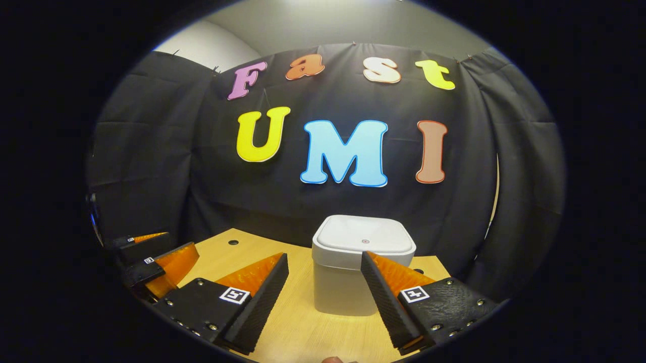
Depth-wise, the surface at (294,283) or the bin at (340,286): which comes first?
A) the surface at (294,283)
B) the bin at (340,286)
B
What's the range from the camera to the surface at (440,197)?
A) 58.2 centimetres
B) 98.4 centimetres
A
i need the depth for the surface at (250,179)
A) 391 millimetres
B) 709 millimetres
B
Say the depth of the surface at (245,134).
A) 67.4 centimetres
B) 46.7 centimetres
A
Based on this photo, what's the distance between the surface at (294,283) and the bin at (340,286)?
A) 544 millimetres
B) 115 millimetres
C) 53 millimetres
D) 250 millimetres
D
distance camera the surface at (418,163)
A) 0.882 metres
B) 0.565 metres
B
